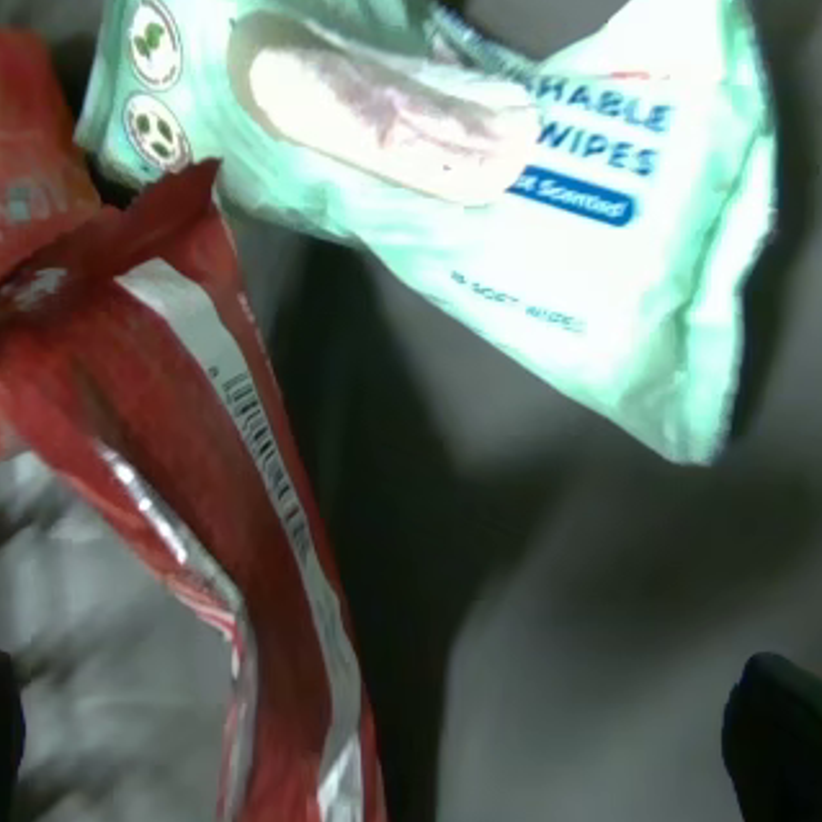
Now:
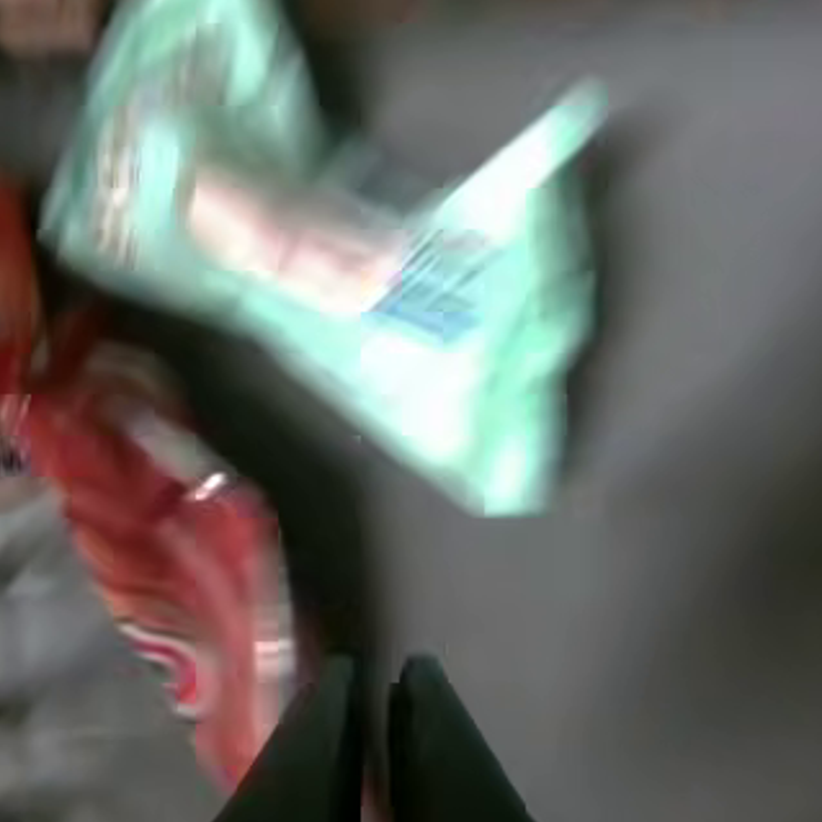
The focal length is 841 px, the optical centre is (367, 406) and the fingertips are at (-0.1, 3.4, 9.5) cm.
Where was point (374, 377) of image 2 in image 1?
[519, 276]
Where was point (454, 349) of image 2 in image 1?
[634, 227]
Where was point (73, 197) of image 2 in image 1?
[114, 65]
